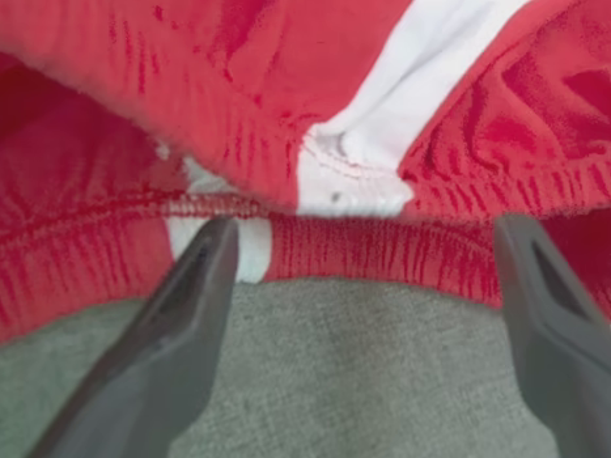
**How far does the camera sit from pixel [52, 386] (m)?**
Around 0.113m.

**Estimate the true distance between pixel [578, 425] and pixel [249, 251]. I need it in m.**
It comes to 0.074m.

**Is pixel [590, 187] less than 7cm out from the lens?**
No.

